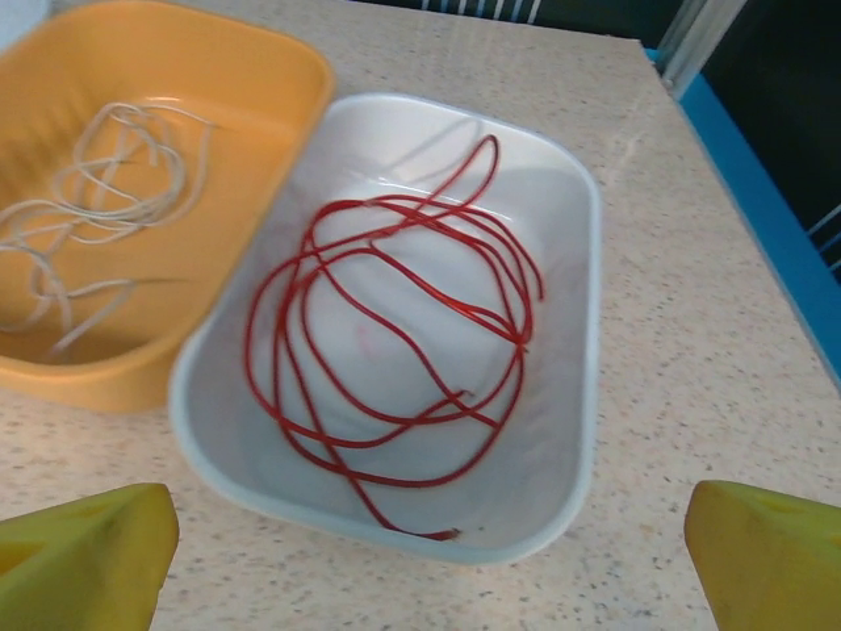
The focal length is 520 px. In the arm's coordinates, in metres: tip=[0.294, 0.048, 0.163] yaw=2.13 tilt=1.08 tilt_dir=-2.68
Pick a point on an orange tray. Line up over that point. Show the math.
Orange tray: pixel (246, 78)
Spot straight below the gripper: (366, 607)
Error right in the picture ≈ -0.098 m
Error up in the picture ≈ 0.294 m
Picture right, in the arm's axes = (cos(yaw), sin(yaw)) = (cos(2.13), sin(2.13)) = (-0.531, 0.848)
Picture up, in the arm's axes = (-sin(yaw), cos(yaw)) = (-0.848, -0.531)
Move = error right × picture right + error up × picture up = -0.098 × (-0.531, 0.848) + 0.294 × (-0.848, -0.531) = (-0.197, -0.239) m
New position = tip + move = (0.294, 0.048) + (-0.197, -0.239) = (0.097, -0.191) m
Length of the move = √((-0.197)² + (-0.239)²) = 0.310 m
Lined up already (within 0.02 m)? 0.310 ≥ 0.02, so no
